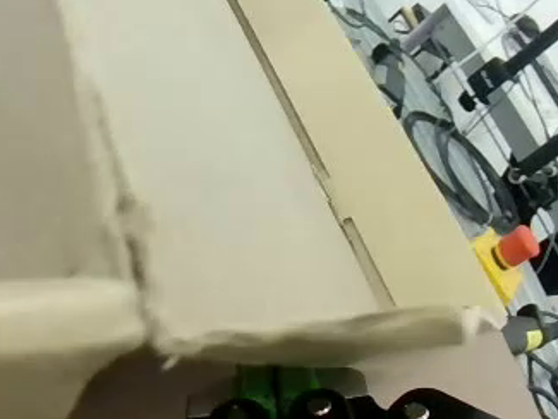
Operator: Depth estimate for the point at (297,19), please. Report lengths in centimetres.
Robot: Around 45.4 cm.
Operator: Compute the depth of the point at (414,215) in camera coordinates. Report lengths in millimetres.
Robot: Around 403 mm.
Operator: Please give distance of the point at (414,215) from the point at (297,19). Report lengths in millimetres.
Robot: Around 173 mm.
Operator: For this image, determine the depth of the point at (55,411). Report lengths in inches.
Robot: Around 2.6 in.
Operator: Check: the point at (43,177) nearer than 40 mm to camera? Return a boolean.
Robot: False
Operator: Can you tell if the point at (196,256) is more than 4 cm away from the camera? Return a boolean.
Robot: True
